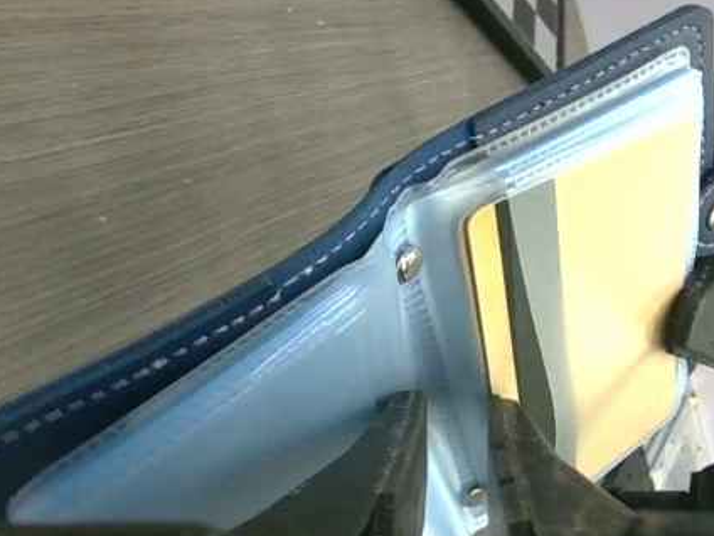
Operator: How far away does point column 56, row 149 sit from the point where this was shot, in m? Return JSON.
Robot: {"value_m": 0.277}
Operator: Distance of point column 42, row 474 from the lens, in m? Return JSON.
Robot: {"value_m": 0.105}
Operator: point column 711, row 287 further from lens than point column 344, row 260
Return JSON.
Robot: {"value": true}
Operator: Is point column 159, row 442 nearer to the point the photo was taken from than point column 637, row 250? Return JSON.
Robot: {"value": true}
